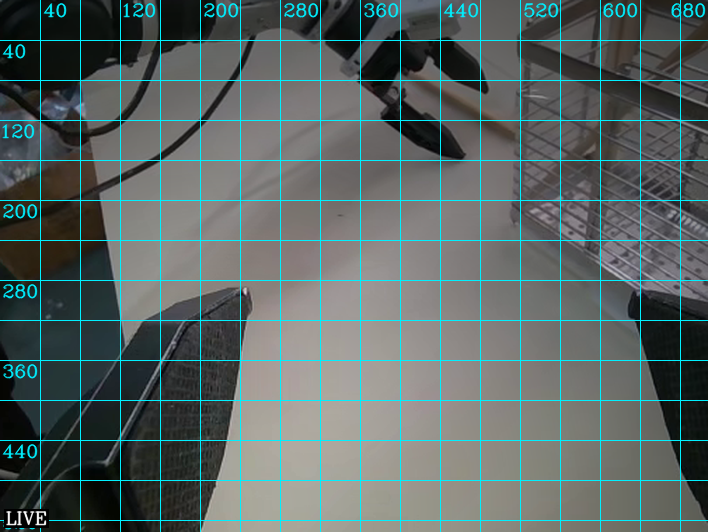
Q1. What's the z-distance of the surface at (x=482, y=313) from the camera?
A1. Measured from the camera, the surface at (x=482, y=313) is 33.6 cm away.

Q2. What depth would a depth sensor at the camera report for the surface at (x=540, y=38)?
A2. The surface at (x=540, y=38) lies at roughly 29.0 cm from the camera.

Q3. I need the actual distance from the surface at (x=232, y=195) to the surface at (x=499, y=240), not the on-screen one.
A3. Between the surface at (x=232, y=195) and the surface at (x=499, y=240), the distance is 21.7 cm.

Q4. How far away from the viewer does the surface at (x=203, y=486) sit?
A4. The surface at (x=203, y=486) has a depth from the camera of 7.5 cm.

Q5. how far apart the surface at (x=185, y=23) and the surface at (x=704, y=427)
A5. Between the surface at (x=185, y=23) and the surface at (x=704, y=427), the distance is 34.0 cm.

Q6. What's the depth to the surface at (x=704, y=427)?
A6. The camera depth at the surface at (x=704, y=427) is 7.6 cm.

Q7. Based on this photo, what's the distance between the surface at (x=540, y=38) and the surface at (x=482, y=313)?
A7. Taking depth into account, the surface at (x=540, y=38) and the surface at (x=482, y=313) are 15.8 cm apart.

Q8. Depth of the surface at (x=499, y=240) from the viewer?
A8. The depth of the surface at (x=499, y=240) is 37.5 cm.

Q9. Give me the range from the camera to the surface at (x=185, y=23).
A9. The surface at (x=185, y=23) lies at roughly 33.0 cm from the camera.

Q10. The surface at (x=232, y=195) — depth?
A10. The camera depth at the surface at (x=232, y=195) is 45.3 cm.

